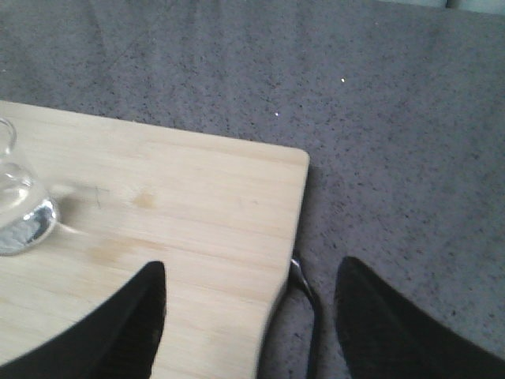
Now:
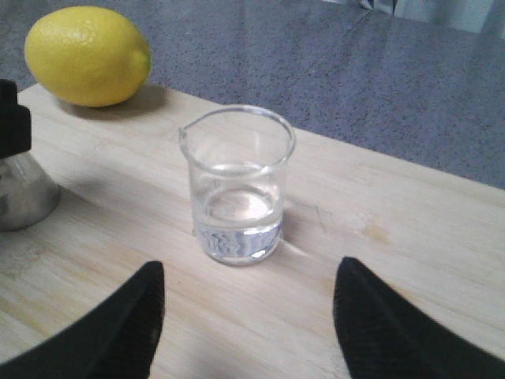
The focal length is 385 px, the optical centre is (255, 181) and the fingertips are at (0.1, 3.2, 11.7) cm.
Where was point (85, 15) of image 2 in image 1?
out of view
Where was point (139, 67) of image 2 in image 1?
out of view
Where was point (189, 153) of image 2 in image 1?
out of view
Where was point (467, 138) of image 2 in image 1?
[257, 98]
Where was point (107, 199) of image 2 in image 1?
out of view
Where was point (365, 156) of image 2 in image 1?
[150, 132]
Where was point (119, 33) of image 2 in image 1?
out of view
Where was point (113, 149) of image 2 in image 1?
out of view
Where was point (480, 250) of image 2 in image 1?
[226, 197]
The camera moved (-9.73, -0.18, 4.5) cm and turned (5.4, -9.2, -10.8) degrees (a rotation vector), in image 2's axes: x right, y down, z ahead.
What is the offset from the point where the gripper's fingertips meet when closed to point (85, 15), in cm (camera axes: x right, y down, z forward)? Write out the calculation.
Match in image 1: out of view, so can't triangulate
Estimated depth ≈ 25.0 cm
Right of the camera ≈ -10.9 cm
Down from the camera ≈ -10.6 cm
Offset = (right, down, depth) − fingertips = (-10.9, -10.6, 25.0) − (0.1, 3.2, 11.7) = (-11.0, -13.8, 13.3) cm
Between the fingers? no
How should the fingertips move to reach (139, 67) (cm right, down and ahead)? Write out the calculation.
Match in image 1: out of view, so can't triangulate
Estimated depth ≈ 26.1 cm
Right of the camera = (x − centre x) × depth / focal length = (139 − 255) × 26.1 / 385 = -7.9 cm
Down from the camera = (y − centre y) × depth / focal length = (67 − 181) × 26.1 / 385 = -7.7 cm
Offset = (right, down, depth) − fingertips = (-7.9, -7.7, 26.1) − (0.1, 3.2, 11.7) = (-8.0, -10.9, 14.4) cm
Between the fingers? no
